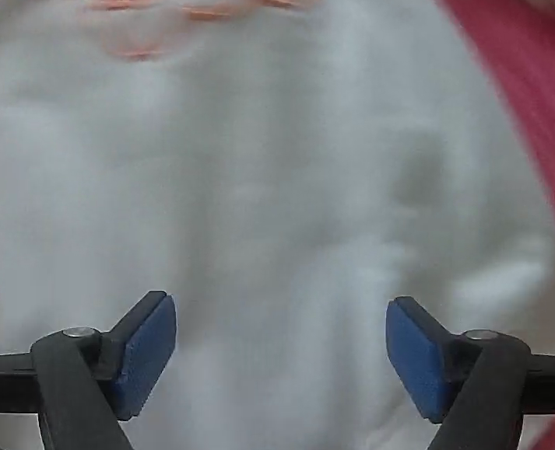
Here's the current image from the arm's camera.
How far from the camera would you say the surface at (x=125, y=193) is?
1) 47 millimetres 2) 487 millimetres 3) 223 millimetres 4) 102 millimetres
3) 223 millimetres

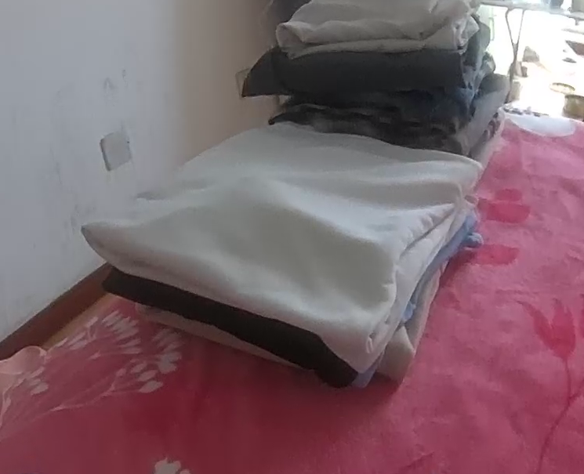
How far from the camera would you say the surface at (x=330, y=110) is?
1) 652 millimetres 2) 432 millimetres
1) 652 millimetres

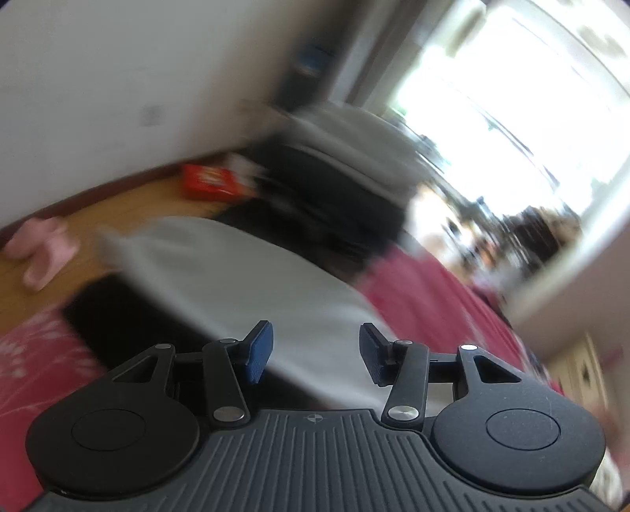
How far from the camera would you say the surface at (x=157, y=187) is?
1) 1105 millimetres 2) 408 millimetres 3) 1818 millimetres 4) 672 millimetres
1) 1105 millimetres

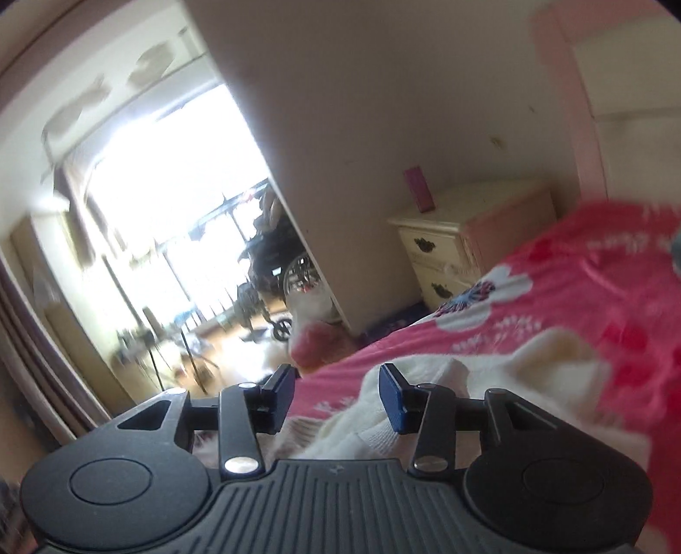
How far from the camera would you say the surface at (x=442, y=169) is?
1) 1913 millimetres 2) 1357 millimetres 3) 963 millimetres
2) 1357 millimetres

